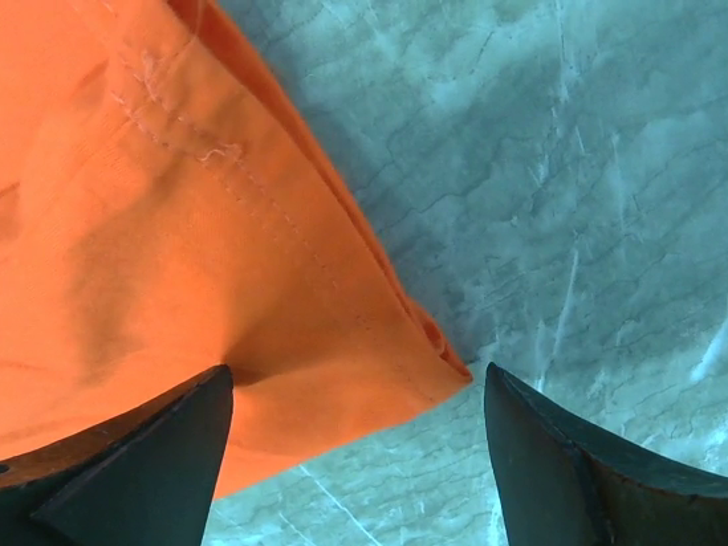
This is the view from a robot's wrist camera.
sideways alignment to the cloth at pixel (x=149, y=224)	left: 5 cm
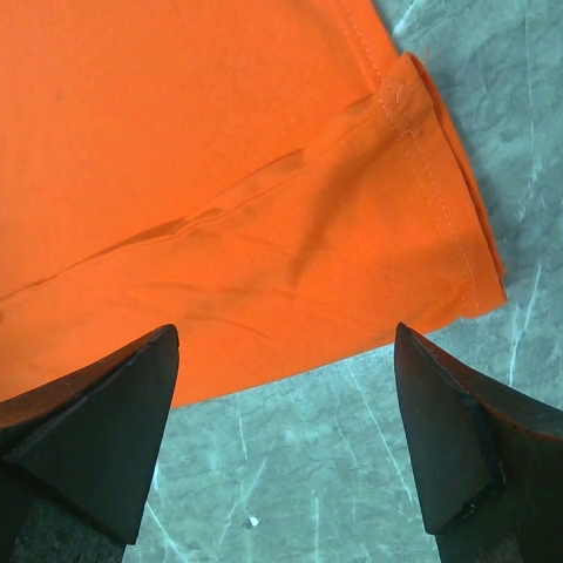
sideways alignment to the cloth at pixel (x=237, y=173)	left: 3 cm
